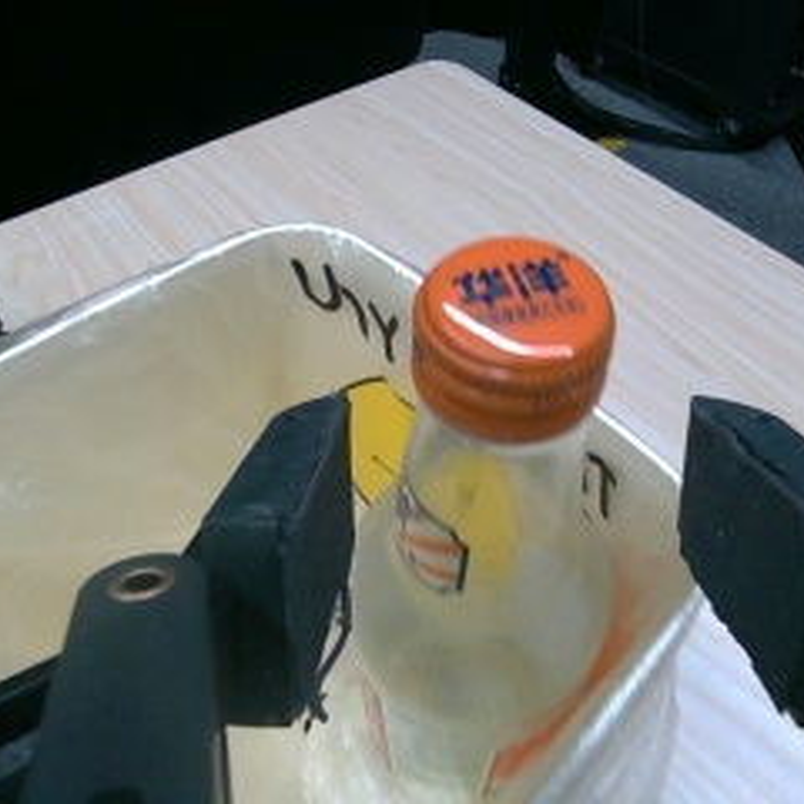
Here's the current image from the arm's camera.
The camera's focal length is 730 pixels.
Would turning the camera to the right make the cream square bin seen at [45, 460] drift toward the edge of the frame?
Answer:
Yes.
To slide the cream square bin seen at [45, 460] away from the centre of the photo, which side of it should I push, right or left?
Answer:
Right.
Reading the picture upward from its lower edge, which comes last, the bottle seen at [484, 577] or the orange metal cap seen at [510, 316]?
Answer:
The orange metal cap.
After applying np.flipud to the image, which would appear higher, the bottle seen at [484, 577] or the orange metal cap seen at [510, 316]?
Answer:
The bottle.
